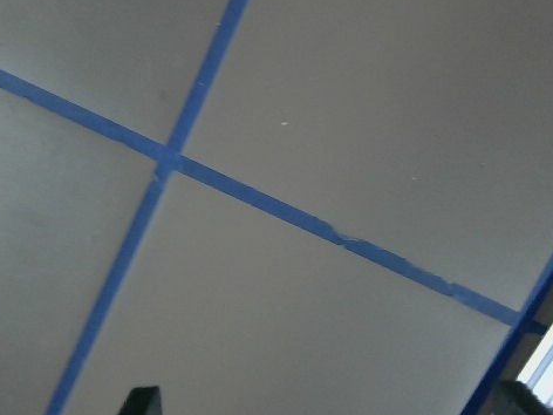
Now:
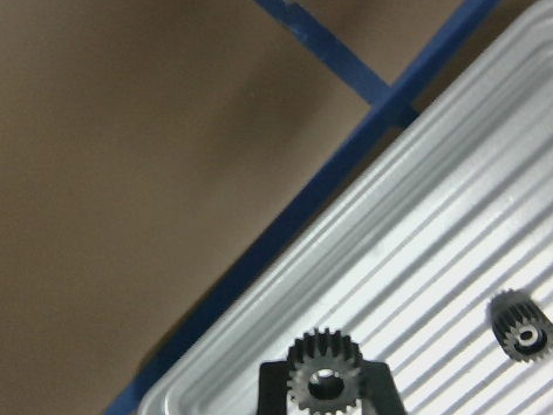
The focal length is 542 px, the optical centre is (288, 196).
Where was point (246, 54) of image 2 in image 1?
[391, 303]
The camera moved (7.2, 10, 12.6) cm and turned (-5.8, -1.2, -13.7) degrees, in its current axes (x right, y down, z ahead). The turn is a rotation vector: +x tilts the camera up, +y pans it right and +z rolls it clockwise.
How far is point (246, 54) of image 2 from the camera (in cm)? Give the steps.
Match in image 1: (391, 303)
Lens distortion: small
With the camera's turn undone = (391, 303) rotated by (5.8, 1.2, 13.7) degrees = (379, 270)
Disparity in y = 270 − 54 = 216 px
Pixels from centre = 270 − 196 = 74 px
Depth = (focal length × move down − pixels from centre × move ahead) / disparity = (542 × 10 − 74 × 12.6) / 216 = (5420 − 932.4) / 216 = 4487.6 / 216 = 20.8 cm
